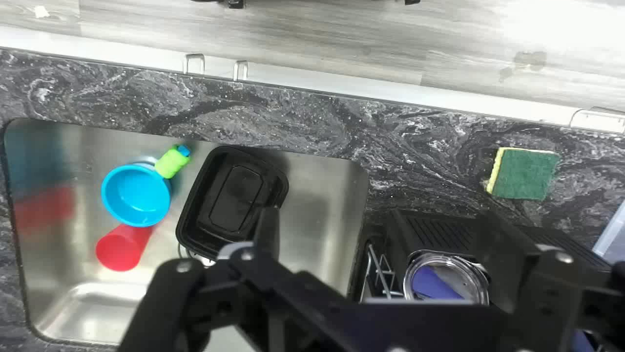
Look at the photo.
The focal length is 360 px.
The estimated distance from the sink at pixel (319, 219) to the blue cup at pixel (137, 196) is 34.4 cm.
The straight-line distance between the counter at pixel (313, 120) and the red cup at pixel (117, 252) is 42.8 cm.
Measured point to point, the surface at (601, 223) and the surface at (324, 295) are 65.3 cm apart.
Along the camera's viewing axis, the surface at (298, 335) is 10.1 cm out.
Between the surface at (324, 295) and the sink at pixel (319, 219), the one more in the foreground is the surface at (324, 295).
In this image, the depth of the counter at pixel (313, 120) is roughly 49.0 cm.
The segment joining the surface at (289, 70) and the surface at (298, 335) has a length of 49.9 cm.
